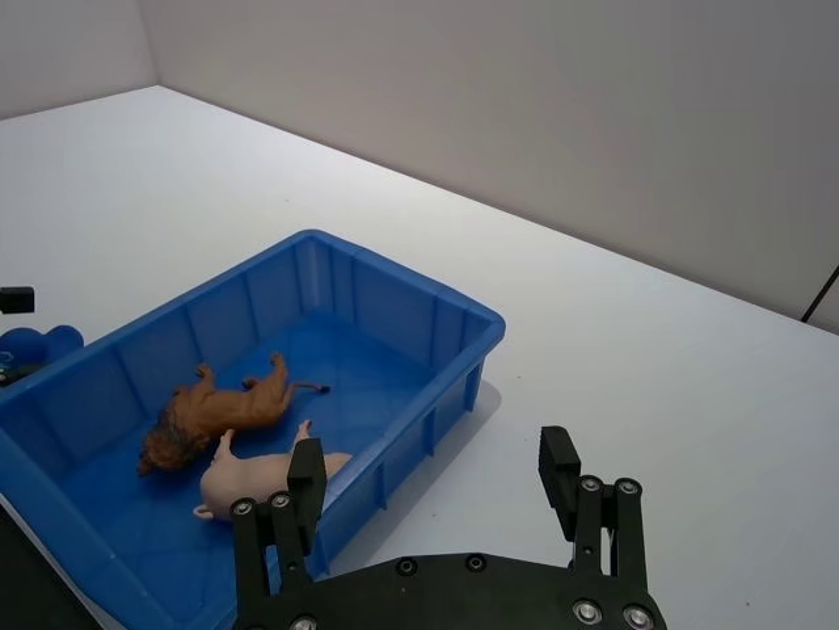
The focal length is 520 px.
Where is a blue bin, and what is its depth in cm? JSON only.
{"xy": [359, 324], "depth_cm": 41.0}
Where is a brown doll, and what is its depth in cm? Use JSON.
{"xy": [199, 412], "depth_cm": 30.5}
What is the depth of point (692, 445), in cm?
34.5
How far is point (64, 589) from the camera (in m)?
0.26
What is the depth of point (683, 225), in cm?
48.1
